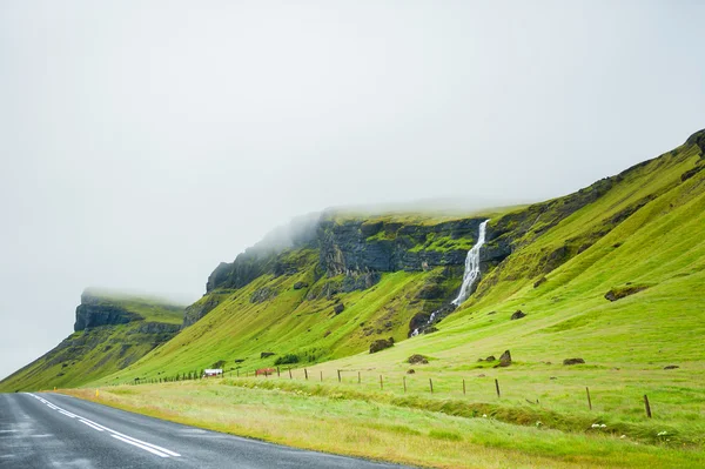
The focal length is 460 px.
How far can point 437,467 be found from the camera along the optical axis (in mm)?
18250

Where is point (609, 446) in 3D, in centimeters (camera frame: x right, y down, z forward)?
(1520, 1252, 2727)

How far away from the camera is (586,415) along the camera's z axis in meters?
36.8

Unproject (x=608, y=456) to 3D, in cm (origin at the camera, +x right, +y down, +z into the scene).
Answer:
(1394, 1211, 2512)

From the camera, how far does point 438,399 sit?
158ft

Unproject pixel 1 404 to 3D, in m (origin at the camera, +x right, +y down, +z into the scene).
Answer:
(-41.21, 20.02, 54.12)

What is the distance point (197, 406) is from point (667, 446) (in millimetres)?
37379

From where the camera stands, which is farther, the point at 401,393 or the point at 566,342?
the point at 566,342

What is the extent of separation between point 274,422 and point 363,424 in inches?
256

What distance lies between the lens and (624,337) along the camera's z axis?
237 feet

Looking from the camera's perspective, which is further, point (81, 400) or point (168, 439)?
point (81, 400)

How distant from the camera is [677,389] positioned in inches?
1689

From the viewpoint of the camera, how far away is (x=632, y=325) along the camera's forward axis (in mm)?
77375

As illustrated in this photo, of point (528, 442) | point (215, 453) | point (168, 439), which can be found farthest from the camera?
point (528, 442)

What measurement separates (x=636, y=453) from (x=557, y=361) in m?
43.7

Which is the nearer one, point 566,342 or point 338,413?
point 338,413

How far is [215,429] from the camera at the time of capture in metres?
27.6

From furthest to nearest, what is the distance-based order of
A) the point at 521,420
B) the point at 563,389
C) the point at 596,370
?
the point at 596,370 → the point at 563,389 → the point at 521,420

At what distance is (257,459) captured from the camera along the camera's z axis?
17188 mm

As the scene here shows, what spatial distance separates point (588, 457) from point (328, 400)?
34044mm

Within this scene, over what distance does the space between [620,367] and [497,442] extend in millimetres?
40178

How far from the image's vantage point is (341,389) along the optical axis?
60250 mm

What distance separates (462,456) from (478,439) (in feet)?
23.7
